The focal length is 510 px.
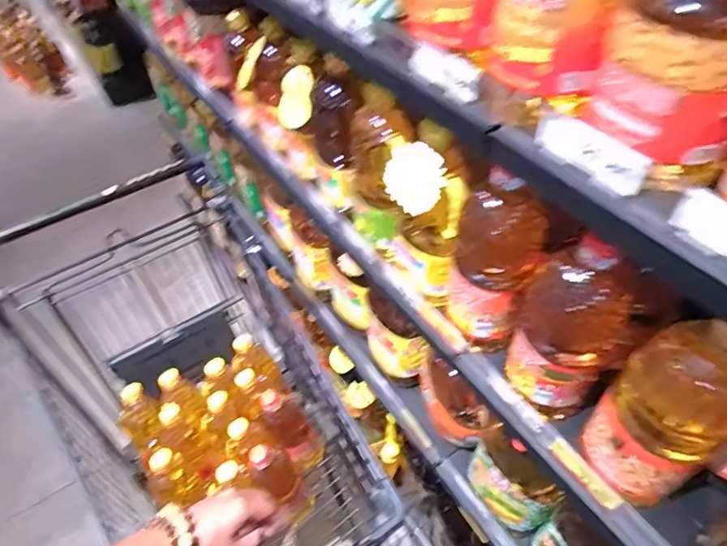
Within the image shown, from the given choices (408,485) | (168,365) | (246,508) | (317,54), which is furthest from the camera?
(408,485)

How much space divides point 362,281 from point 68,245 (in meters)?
0.59

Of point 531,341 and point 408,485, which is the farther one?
point 408,485

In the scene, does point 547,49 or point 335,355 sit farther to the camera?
point 335,355

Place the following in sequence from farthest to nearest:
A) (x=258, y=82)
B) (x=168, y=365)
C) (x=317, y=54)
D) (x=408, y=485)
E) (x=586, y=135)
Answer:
(x=408, y=485) > (x=168, y=365) > (x=258, y=82) > (x=317, y=54) > (x=586, y=135)

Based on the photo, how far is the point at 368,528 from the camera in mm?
1045

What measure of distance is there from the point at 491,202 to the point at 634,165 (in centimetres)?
23.5

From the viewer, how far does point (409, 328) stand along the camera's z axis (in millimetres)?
1020

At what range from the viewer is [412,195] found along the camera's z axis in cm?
66.0

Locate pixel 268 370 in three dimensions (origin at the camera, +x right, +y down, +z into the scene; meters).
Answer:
(-0.231, 0.237, 1.233)

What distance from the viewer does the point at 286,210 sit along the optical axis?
1315 millimetres

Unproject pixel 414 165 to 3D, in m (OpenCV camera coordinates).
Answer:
(0.065, -0.137, 0.648)

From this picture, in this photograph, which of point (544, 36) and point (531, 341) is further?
point (531, 341)

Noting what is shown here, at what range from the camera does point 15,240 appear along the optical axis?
998 mm

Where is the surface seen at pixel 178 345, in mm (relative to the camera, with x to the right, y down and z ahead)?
(-414, 163, 1137)

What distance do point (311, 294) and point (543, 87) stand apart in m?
0.99

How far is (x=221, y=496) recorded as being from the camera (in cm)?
60.5

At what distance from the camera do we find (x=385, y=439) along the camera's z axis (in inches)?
49.67

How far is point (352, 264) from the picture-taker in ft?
3.54

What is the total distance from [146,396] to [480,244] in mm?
818

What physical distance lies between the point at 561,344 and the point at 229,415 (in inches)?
31.17

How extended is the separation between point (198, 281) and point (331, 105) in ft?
4.81

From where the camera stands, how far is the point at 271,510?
2.009 feet
